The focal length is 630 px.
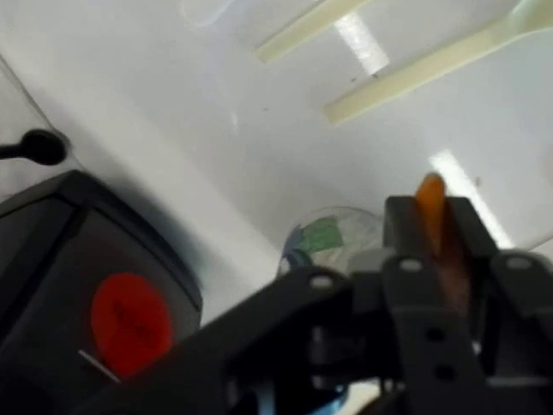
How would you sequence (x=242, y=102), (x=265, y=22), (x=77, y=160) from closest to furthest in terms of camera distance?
(x=265, y=22)
(x=242, y=102)
(x=77, y=160)

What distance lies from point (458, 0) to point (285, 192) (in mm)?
127

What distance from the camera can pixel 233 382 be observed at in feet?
0.314

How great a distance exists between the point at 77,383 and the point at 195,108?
0.128 metres

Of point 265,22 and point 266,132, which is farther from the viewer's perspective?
point 266,132

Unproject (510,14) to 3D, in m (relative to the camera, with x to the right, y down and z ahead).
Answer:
(0.095, -0.078, 0.247)

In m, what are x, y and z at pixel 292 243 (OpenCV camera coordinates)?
(0.008, 0.018, 0.319)

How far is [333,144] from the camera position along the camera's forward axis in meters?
0.300

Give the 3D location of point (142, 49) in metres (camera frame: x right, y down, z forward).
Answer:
(-0.058, -0.070, 0.276)

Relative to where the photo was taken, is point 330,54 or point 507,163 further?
point 507,163

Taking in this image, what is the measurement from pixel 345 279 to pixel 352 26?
0.165m

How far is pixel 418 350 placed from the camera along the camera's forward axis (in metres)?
0.093

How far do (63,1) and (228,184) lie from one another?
0.114 meters

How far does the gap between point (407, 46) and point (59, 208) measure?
17.4cm

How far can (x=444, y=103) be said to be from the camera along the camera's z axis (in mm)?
280

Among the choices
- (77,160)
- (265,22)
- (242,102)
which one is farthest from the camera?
(77,160)

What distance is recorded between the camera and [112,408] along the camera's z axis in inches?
3.56

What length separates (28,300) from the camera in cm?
25.6

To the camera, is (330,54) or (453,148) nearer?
(330,54)

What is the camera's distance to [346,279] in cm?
12.3

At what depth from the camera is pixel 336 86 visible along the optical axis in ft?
0.915

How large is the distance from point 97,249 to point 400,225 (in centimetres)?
17.8

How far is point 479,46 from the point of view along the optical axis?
0.258 m
